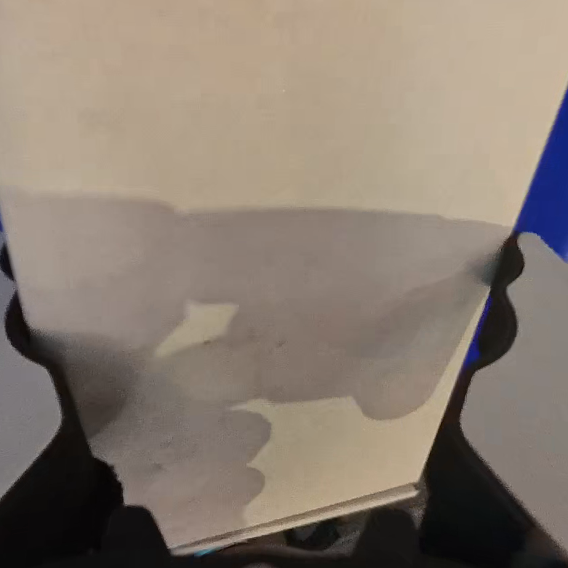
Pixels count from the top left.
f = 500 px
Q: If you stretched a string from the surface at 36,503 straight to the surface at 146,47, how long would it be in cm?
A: ~6.4cm.
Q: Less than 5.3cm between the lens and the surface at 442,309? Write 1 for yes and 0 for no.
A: 0
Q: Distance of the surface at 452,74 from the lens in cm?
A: ~8.8cm.
